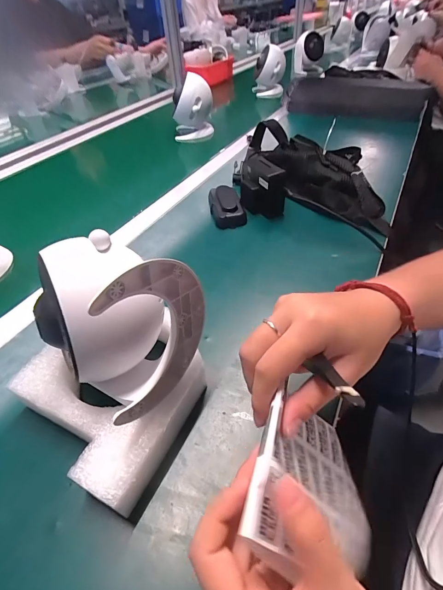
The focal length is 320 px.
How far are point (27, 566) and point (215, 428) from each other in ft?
0.531

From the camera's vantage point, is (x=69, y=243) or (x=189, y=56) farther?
(x=189, y=56)

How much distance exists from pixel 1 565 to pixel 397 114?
106.4cm

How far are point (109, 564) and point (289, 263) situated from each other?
1.288 ft

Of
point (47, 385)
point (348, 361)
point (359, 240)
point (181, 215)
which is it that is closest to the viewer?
point (348, 361)

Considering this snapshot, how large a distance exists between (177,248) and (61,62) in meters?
1.189

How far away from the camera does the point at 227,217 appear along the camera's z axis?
0.492 metres

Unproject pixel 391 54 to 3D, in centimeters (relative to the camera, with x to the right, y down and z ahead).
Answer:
(58.0, -82.3, 108.6)

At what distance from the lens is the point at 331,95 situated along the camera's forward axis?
85.9cm

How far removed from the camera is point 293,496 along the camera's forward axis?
15.5cm

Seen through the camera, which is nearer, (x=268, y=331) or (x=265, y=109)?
(x=268, y=331)

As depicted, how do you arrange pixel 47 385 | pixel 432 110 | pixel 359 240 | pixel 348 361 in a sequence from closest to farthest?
1. pixel 348 361
2. pixel 47 385
3. pixel 359 240
4. pixel 432 110

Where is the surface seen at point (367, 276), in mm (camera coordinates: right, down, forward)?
(205, -26, 446)

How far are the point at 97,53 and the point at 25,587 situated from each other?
1598mm

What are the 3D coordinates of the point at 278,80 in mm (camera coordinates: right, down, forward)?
(198, -742, 1097)

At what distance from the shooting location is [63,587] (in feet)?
0.751

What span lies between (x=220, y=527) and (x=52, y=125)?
4.571 ft

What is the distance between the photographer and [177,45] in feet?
3.546

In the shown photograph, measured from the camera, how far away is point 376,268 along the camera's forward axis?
1.439 ft

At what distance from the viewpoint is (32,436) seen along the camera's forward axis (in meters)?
0.277

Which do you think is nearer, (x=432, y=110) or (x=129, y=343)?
(x=129, y=343)

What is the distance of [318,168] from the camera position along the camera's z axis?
51.7 centimetres

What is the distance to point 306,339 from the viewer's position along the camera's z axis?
0.192 meters
